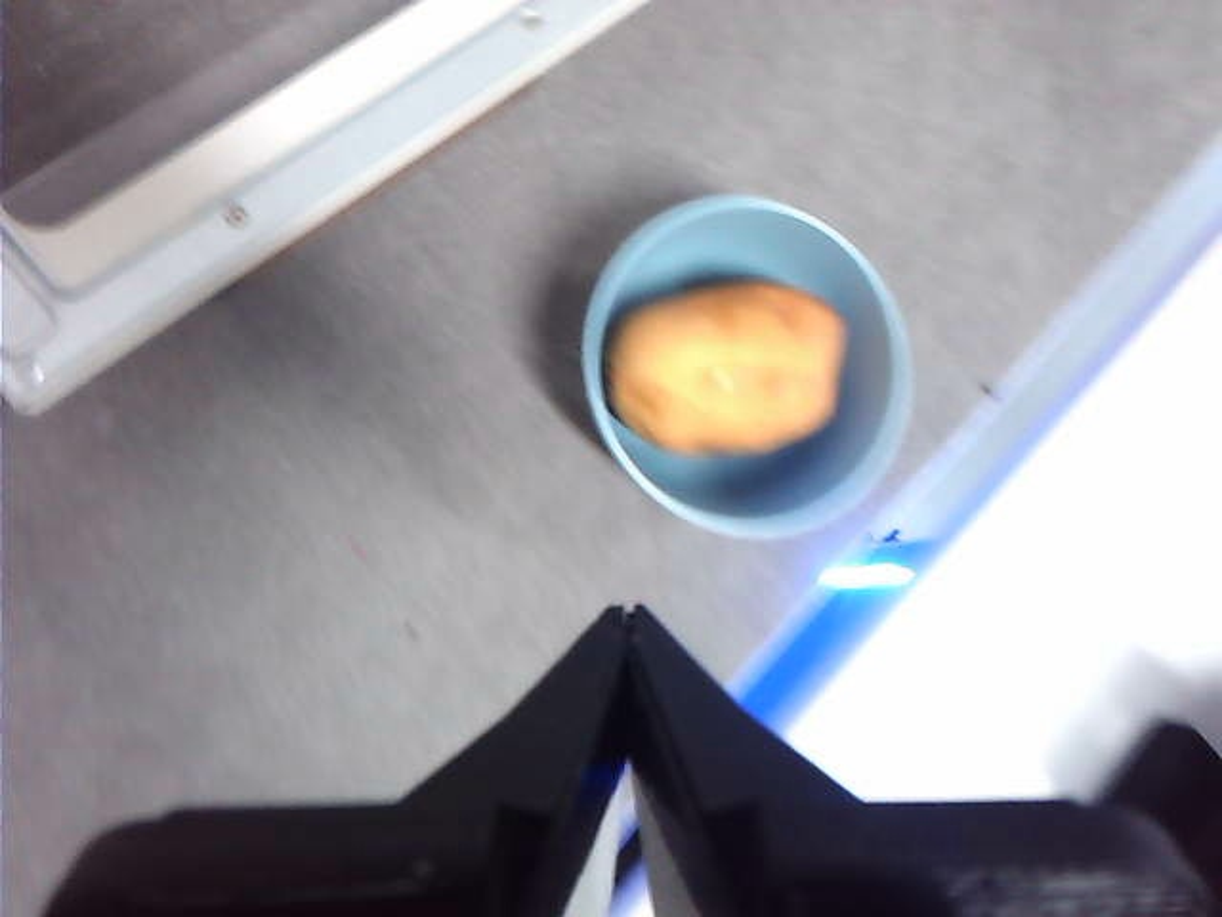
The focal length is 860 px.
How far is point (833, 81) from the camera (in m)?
0.39
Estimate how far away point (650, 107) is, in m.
0.36
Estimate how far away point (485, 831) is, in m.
0.06
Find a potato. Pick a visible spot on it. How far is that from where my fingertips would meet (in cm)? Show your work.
Where the fingertips would meet: at (632, 667), depth ≈ 12.3 cm
Potato: at (726, 367), depth ≈ 29.9 cm
Forward = object depth - fingertip depth = 29.9 - 12.3 = 17.6 cm
Right of the fingertips ≈ 3.4 cm
Down from the fingertips ≈ -6.1 cm
Straight-line distance = √(forward² + right² + down²) = √(17.6² + 3.4² + (-6.1)²) = 18.9 cm
